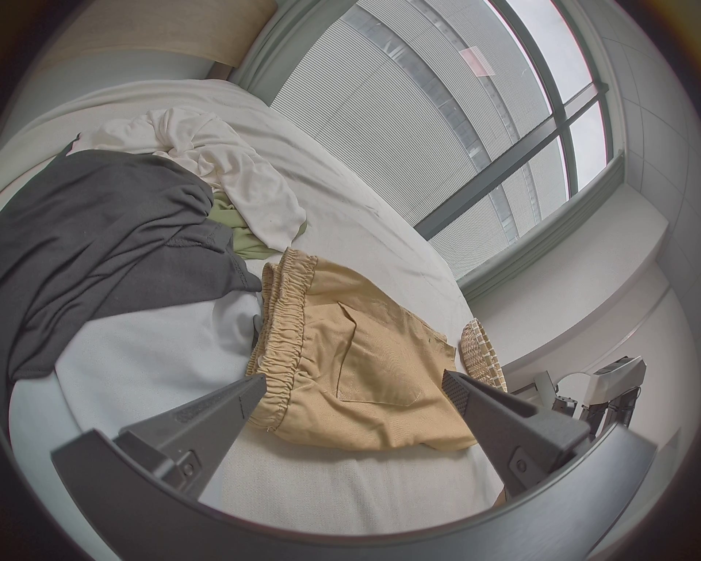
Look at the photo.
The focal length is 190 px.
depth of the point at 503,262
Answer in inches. 57.6 in
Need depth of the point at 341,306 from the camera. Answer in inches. 8.3 in
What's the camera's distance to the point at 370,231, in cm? 52.2 cm
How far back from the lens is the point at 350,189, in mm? 670 mm
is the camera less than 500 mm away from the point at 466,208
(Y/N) N
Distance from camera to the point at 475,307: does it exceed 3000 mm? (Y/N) N
